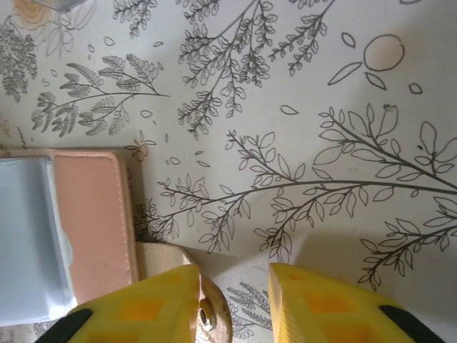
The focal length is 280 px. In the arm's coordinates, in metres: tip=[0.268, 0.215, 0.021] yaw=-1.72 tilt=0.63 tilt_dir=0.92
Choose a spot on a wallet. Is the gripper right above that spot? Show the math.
Wallet: pixel (67, 237)
Going straight down, the gripper lands at: (248, 265)
Error right in the picture ≈ -0.099 m
Error up in the picture ≈ -0.005 m, ignoring height (the point only appears above the landing spot because of the viewpoint)
Picture right, in the arm's axes = (cos(yaw), sin(yaw)) = (cos(-1.72), sin(-1.72)) = (-0.149, -0.989)
Picture up, in the arm's axes = (-sin(yaw), cos(yaw)) = (0.989, -0.149)
Move = error right · picture right + error up · picture up = -0.099 · (-0.149, -0.989) + (-0.005) · (0.989, -0.149) = (0.010, 0.099) m
Goal = tip + move = (0.268, 0.215) + (0.010, 0.099) = (0.278, 0.314) m
Length of the move = √(0.010² + 0.099²) = 0.100 m
Lined up (within 0.02 m)? 0.100 ≥ 0.02, so no
